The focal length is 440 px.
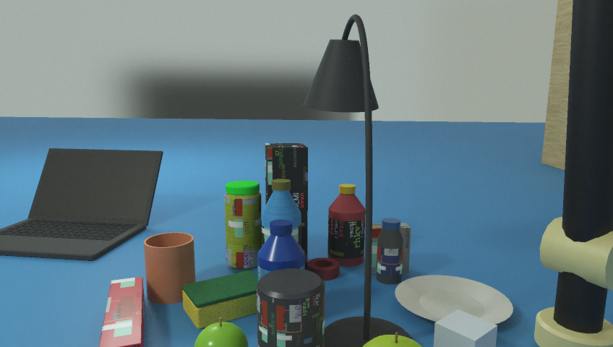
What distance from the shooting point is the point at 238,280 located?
2.152 ft

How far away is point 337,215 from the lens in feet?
2.60

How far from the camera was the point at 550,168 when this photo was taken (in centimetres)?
188.0

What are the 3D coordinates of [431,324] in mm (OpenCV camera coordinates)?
(171, 206, 605)

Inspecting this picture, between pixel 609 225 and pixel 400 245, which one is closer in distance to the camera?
pixel 609 225

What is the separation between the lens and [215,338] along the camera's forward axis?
1.554 feet

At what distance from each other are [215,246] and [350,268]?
11.39 inches

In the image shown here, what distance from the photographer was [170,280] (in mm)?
652

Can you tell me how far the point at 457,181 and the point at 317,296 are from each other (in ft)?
4.12

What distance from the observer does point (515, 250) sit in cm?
89.1

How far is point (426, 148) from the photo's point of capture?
2.52 meters

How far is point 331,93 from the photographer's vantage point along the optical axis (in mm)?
589

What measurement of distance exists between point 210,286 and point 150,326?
0.305ft

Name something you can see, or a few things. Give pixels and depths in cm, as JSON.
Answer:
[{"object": "jar", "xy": [243, 224], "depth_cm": 76.4}, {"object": "mug", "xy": [168, 266], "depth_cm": 64.8}, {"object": "sponge", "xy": [220, 298], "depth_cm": 59.7}, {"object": "plate", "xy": [452, 297], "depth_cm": 67.6}]

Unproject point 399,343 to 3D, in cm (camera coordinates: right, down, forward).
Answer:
(8.9, 16.2, 42.2)

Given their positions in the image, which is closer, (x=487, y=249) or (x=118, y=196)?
(x=487, y=249)

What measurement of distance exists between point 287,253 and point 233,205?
0.22m
